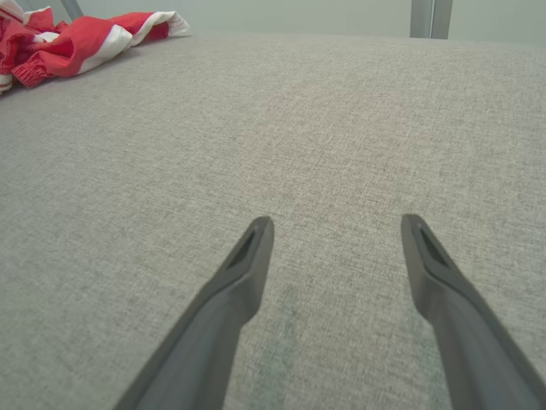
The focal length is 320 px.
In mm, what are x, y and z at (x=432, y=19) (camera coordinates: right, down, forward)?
(295, -348, 551)

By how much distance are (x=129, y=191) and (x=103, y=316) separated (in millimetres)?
75

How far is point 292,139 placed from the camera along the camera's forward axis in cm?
19.3

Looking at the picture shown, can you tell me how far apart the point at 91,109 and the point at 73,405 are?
0.781ft

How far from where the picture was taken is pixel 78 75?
371 millimetres

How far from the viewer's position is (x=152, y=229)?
6.66 inches

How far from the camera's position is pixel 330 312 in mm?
116

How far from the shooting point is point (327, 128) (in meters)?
0.193

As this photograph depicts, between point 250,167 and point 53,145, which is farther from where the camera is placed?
point 53,145

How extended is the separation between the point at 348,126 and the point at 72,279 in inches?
6.39

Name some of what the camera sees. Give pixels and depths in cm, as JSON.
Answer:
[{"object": "garment", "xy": [6, 43], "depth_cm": 36.0}]

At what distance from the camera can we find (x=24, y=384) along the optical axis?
0.137 m

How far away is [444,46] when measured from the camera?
0.265 metres

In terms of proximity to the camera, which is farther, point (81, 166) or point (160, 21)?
point (160, 21)

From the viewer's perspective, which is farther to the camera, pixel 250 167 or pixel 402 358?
pixel 250 167

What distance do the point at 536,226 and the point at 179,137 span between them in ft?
0.681

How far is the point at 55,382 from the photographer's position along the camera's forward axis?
0.436 ft

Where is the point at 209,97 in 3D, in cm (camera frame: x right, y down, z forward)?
(-4.9, -8.3, 25.7)
